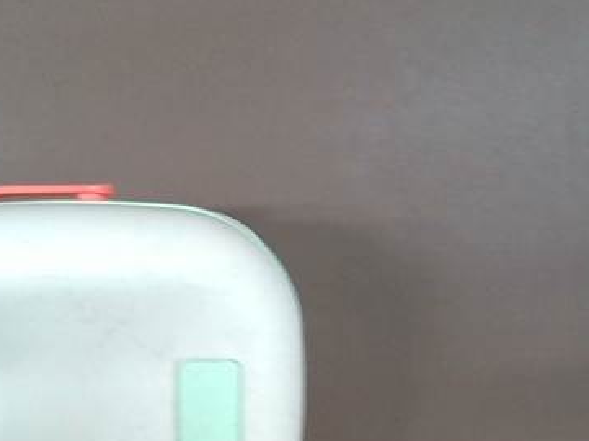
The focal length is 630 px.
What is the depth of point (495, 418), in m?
0.456
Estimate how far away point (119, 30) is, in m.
0.400
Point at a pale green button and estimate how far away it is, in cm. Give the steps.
Position in the image: (208, 410)
Edges: (175, 412), (242, 412)
Apparent size = 242 - 175 = 67 px
Physical size ≈ 2.7 cm
Depth = focal length · physical size / apparent size = 630 · 2.7 / 67 = 25.4 cm
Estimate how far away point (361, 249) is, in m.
0.431
